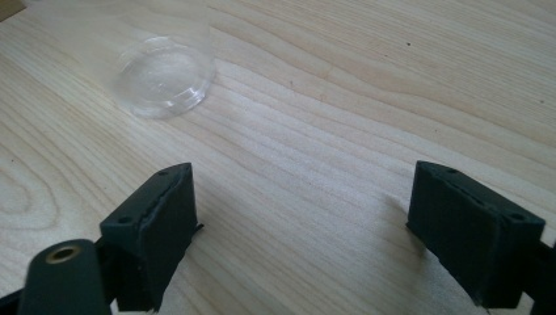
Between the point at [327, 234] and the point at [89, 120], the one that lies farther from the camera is the point at [89, 120].
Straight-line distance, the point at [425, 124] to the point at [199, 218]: 0.101 m.
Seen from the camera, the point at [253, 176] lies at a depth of 0.111 m.
